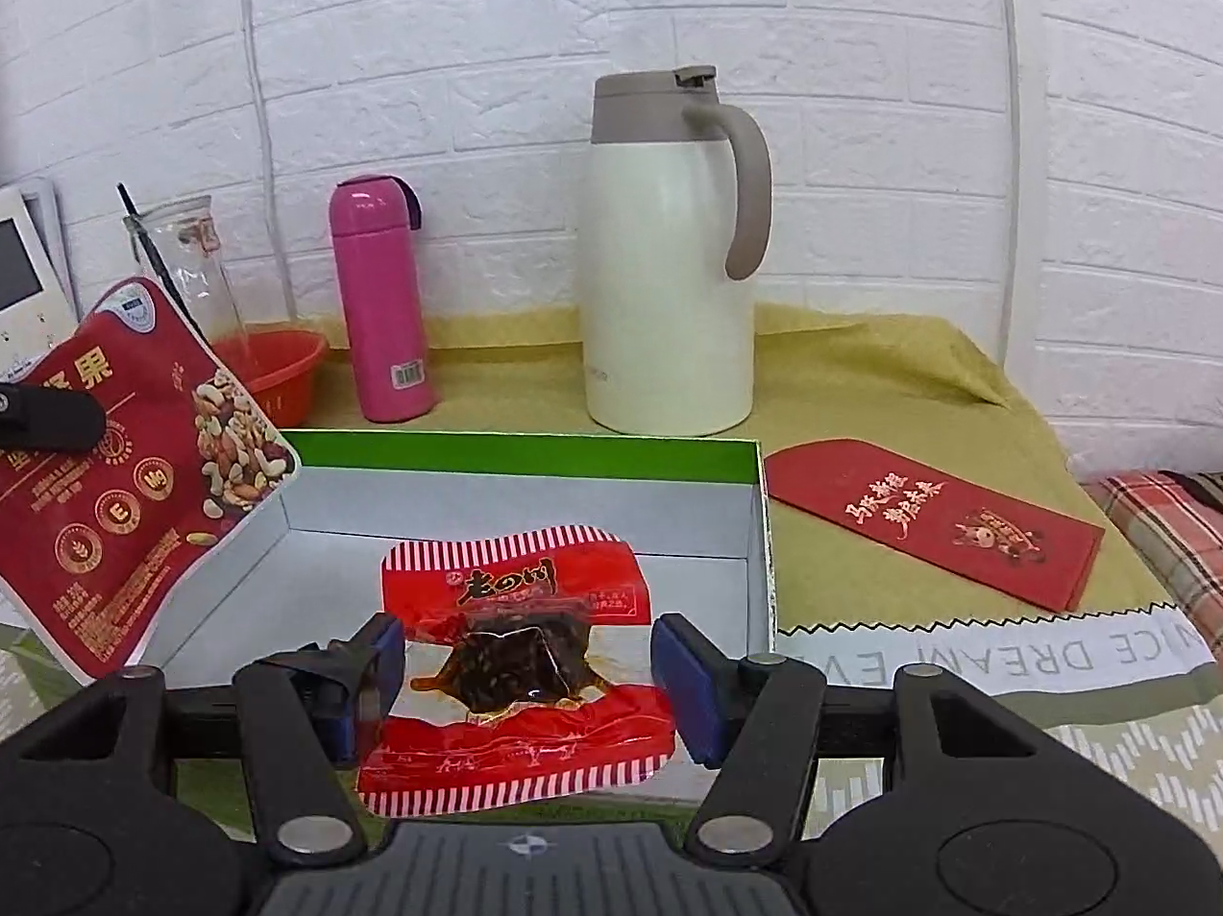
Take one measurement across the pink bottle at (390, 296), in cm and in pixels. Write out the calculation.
True span ≈ 6.1 cm
Opposite edges: (342, 302), (417, 294)
Span in the image = √((417 − 342)² + (302 − 294)²) = 75 px
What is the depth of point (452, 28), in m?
0.52
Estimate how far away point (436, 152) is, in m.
0.57
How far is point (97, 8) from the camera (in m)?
0.55
